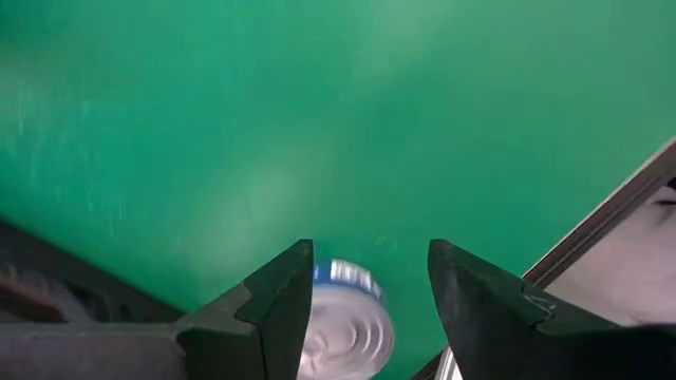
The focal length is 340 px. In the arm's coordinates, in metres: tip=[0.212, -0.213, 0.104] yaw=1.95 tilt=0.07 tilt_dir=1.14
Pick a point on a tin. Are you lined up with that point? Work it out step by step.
Tin: at (342, 328)
Where the gripper would land: (350, 155)
Offset right in the image ≈ -0.006 m
Offset up in the image ≈ -0.107 m
Image right, in the arm's axes = (cos(yaw), sin(yaw)) = (cos(1.95), sin(1.95)) = (-0.370, 0.929)
Image up, in the arm's axes = (-sin(yaw), cos(yaw)) = (-0.929, -0.370)
Move = offset right × image right + offset up × image up = -0.006 × (-0.370, 0.929) + (-0.107) × (-0.929, -0.370) = (0.102, 0.034) m
Target = tip + move = (0.212, -0.213) + (0.102, 0.034) = (0.314, -0.179) m
Distance to move = √(0.102² + 0.034²) = 0.108 m
Lined up (within 0.02 m)? 0.108 ≥ 0.02, so no
